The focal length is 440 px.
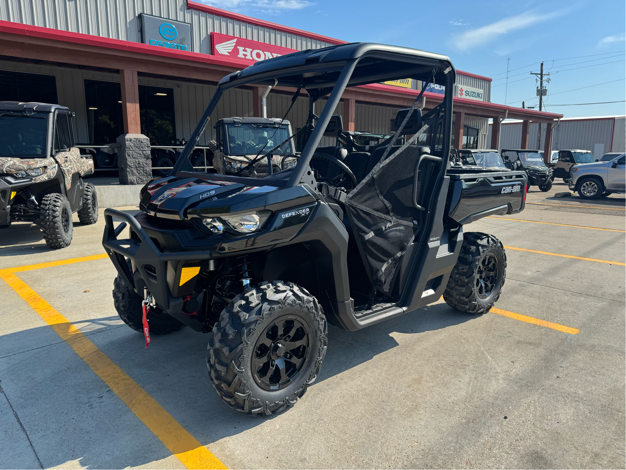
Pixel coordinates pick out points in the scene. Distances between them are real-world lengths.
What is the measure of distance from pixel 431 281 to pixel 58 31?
34.4 ft

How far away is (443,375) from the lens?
3.08m

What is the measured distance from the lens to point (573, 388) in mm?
2930

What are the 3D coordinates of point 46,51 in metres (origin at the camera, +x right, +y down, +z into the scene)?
(-6.15, -4.23, 10.13)

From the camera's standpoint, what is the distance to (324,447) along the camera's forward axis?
2334 millimetres

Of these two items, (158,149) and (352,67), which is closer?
(352,67)

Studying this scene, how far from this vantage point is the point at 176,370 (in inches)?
123

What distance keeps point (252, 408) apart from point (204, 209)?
3.72 feet

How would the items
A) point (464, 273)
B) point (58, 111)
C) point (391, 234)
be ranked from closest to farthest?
1. point (391, 234)
2. point (464, 273)
3. point (58, 111)

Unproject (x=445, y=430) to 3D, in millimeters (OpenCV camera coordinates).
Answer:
(752, 1104, 2482)

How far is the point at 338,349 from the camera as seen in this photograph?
3.46 metres

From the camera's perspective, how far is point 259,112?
524 inches

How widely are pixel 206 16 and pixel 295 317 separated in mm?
16843

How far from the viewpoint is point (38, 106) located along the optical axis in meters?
7.18

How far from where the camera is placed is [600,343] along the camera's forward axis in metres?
3.63

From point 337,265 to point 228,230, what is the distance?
729 mm

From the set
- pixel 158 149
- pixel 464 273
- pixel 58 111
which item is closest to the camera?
pixel 464 273

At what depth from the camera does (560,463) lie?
221 centimetres

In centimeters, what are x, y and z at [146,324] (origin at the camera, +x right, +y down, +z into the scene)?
(-102, 54, 268)

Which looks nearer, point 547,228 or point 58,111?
point 58,111

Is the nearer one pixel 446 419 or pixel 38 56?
pixel 446 419

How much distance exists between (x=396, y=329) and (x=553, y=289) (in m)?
2.36

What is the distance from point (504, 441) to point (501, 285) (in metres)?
2.21
